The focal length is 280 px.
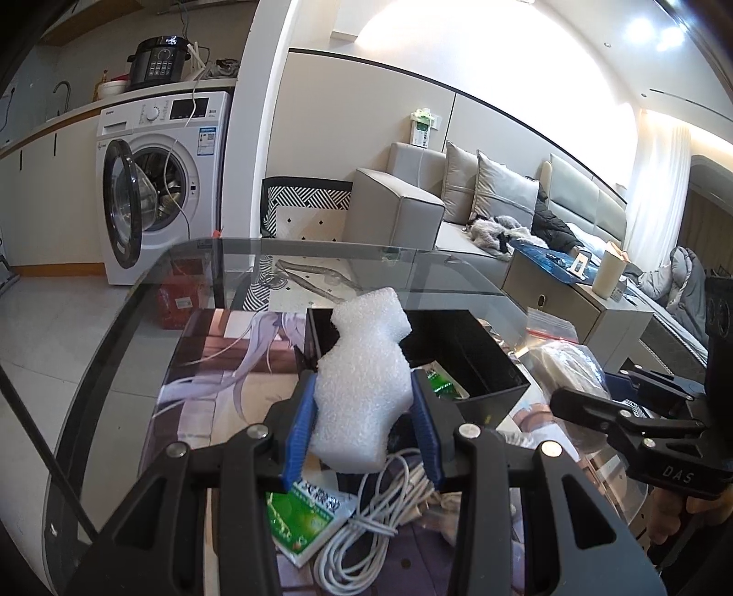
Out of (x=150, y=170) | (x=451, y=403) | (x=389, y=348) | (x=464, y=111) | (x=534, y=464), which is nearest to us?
(x=534, y=464)

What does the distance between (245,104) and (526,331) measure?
1117 mm

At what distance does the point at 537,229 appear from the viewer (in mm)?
1509

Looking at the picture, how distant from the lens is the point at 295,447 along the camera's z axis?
77mm

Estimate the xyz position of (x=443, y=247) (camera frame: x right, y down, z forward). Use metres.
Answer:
(0.309, -0.224, 1.062)

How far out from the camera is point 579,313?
0.64 meters

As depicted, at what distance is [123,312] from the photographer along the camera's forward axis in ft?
0.93

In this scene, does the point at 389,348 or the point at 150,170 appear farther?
the point at 150,170

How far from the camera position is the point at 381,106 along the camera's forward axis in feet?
4.34

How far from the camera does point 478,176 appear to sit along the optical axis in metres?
1.33

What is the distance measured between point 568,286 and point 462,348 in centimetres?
63.0

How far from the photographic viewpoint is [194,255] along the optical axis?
1.477 ft

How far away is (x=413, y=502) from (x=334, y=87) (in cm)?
171.2

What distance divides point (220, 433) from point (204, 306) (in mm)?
197

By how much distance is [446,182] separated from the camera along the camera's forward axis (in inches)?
56.12

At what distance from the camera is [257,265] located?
46.3cm

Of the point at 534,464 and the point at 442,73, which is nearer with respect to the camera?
the point at 534,464

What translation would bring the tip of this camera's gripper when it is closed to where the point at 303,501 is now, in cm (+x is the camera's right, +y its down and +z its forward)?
(-4.1, 9.8, 2.3)

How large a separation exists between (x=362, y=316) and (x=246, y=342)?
0.21m

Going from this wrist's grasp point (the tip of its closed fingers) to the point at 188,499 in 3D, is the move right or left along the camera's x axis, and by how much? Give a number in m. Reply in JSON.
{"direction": "left", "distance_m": 0.047}

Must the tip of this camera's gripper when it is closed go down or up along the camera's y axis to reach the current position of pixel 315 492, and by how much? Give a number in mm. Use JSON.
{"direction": "down", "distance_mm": 94}

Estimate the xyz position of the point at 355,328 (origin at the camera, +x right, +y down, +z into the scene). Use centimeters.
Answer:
(-0.4, 1.1, 13.1)

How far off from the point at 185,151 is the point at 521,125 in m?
2.06

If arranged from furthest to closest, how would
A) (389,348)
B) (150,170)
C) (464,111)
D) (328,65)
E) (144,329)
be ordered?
(464,111), (328,65), (150,170), (144,329), (389,348)

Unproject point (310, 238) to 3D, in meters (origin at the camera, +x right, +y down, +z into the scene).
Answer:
(-0.335, -0.411, 1.682)

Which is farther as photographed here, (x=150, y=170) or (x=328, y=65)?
(x=328, y=65)

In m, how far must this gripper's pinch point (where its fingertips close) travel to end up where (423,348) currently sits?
0.19
